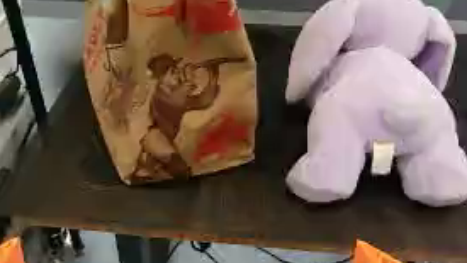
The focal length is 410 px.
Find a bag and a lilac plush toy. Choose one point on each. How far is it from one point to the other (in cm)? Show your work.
Bag: pixel (168, 58), depth ≈ 41.7 cm
Lilac plush toy: pixel (382, 97), depth ≈ 45.4 cm
Gap in the image plane ≈ 24.1 cm
Depth gap = 45.4 - 41.7 = 3.7 cm
Distance = √(gap in the image plane² + depth gap²) = √(24.1² + 3.7²) = 24.4 cm
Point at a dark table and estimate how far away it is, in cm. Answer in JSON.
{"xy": [311, 224], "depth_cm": 49.4}
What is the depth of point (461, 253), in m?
0.467
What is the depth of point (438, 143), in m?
0.464
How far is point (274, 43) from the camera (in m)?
0.855
